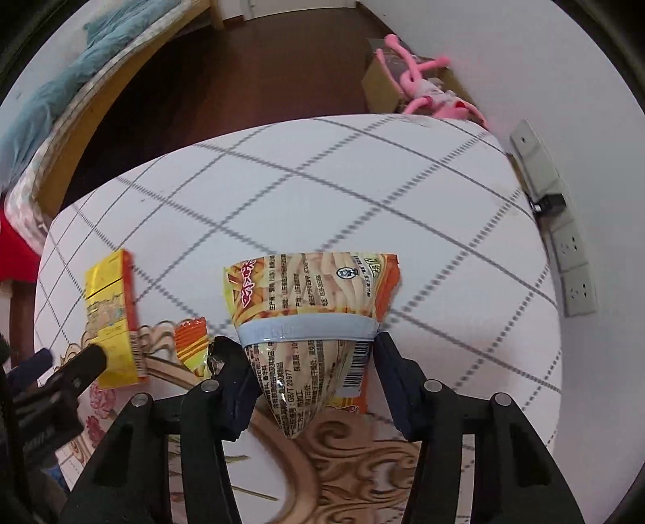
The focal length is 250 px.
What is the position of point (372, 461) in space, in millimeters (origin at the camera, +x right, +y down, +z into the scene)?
(30, 109, 112)

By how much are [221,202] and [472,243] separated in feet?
0.560

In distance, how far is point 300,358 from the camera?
0.081 metres

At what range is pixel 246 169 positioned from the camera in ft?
0.537

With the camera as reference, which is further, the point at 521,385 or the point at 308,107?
the point at 308,107

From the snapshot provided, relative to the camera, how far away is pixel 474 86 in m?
0.471

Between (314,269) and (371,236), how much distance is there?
62mm

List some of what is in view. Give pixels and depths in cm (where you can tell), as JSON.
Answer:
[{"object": "grey grid", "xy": [323, 181], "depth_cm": 15.6}, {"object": "pink plush toy", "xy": [415, 85], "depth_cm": 50.7}, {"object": "power strip", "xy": [564, 242]}, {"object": "orange-and-yellow noodle snack bag", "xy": [311, 306], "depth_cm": 8.7}]

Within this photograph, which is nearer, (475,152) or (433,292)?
(433,292)

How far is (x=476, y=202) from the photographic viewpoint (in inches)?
5.75

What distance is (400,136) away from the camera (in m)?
0.163

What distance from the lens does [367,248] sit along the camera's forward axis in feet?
0.470

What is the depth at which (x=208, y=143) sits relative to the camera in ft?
0.576

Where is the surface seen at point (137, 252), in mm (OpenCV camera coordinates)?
(-143, -17, 155)

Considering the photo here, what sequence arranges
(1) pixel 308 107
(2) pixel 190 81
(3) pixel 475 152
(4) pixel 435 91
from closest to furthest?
1. (3) pixel 475 152
2. (4) pixel 435 91
3. (1) pixel 308 107
4. (2) pixel 190 81

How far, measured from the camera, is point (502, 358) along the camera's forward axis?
0.120 meters

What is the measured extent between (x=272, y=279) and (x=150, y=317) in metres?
0.114

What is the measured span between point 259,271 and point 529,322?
172 millimetres
